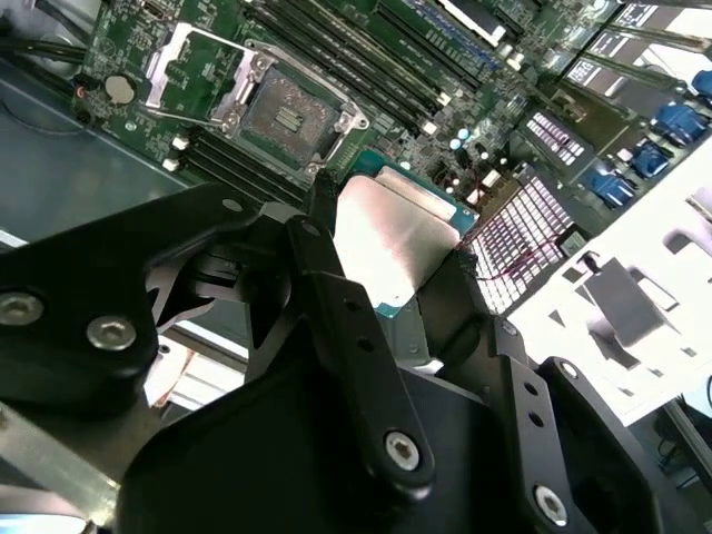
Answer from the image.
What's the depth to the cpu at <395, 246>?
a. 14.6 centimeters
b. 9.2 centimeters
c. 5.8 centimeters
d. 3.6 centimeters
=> a. 14.6 centimeters
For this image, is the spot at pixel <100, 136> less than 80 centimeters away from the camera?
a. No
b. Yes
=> b. Yes
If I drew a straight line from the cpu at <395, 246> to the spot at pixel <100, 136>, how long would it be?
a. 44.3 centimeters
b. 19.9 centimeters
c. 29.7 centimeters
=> c. 29.7 centimeters
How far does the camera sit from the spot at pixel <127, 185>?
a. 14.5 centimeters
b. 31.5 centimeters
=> b. 31.5 centimeters
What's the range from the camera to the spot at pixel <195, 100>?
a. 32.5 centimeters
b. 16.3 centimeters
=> a. 32.5 centimeters
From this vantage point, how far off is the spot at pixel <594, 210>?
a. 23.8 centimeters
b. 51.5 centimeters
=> a. 23.8 centimeters
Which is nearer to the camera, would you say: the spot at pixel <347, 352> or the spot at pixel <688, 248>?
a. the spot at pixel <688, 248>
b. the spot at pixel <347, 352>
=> b. the spot at pixel <347, 352>
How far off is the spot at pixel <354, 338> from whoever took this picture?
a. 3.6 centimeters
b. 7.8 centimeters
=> b. 7.8 centimeters
